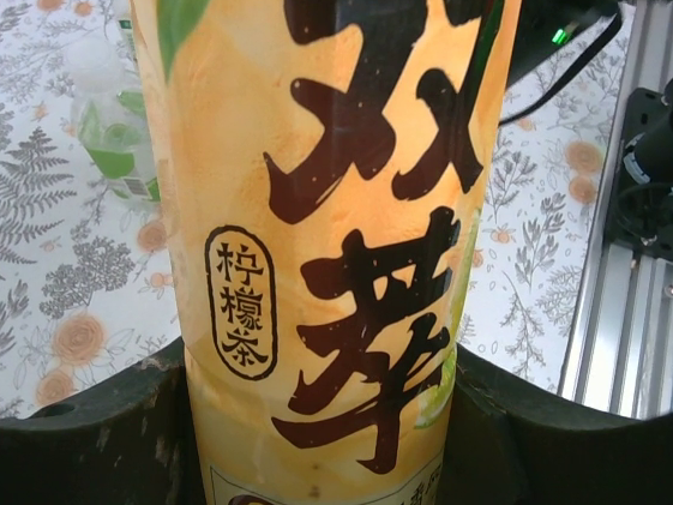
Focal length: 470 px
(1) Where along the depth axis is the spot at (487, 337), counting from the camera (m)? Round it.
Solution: The camera is 0.41 metres from the spot at (487, 337).
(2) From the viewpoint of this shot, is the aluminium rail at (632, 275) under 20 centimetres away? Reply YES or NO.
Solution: NO.
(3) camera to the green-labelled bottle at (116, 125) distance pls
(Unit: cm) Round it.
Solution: Maybe 33 centimetres.
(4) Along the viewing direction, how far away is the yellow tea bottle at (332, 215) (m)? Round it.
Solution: It's about 0.06 metres away.
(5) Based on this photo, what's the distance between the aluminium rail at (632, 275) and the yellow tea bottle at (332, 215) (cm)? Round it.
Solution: Best guess: 47 centimetres.
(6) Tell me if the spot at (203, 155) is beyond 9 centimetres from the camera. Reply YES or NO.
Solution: NO.
